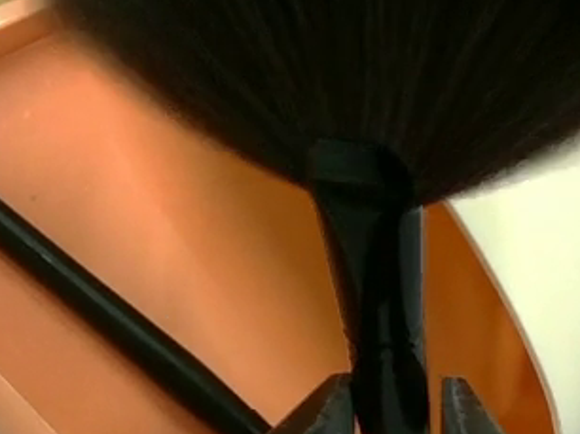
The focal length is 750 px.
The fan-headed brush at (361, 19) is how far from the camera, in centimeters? About 9.3 centimeters.
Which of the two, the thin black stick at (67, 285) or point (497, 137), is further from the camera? The thin black stick at (67, 285).
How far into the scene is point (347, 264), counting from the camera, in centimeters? About 11.1 centimeters.
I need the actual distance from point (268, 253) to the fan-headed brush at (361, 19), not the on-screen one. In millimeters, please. About 126 millimeters.
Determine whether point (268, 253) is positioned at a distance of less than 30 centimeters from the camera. Yes.
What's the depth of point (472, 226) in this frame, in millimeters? About 158 millimeters.
